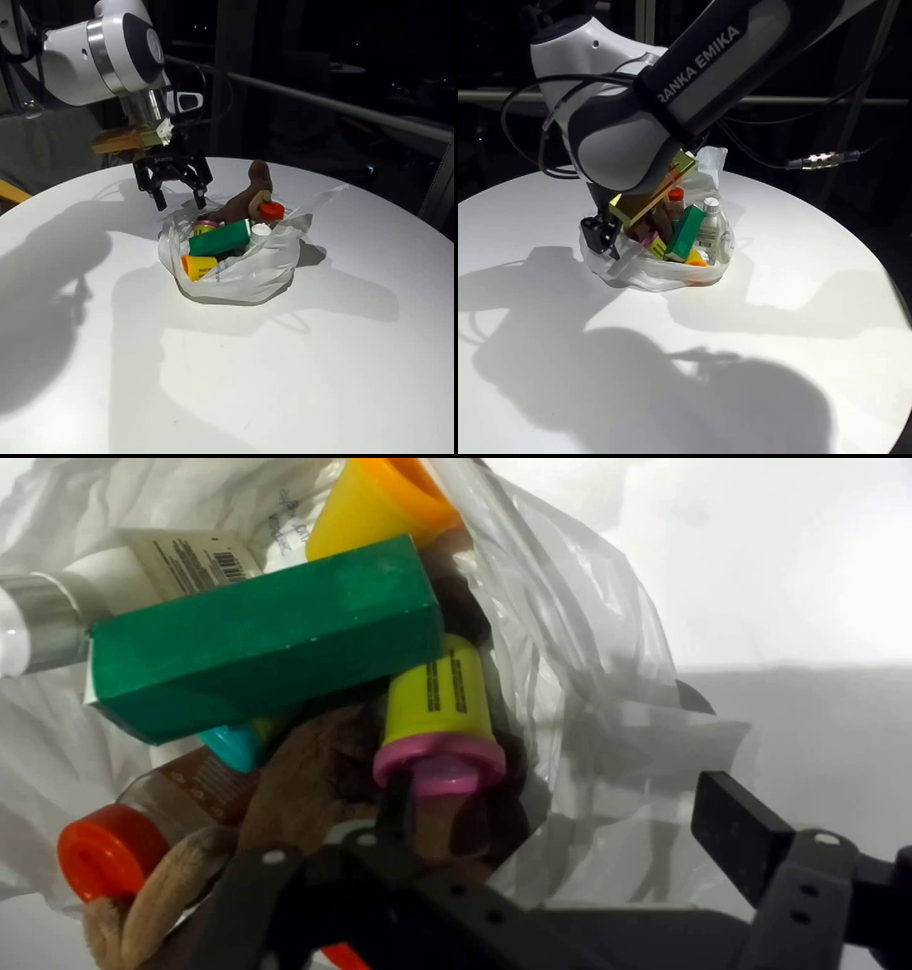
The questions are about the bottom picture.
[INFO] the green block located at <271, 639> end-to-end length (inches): 4.5
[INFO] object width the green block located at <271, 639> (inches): 1.8
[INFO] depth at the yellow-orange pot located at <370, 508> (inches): 7.2
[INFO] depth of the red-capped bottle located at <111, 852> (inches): 7.6
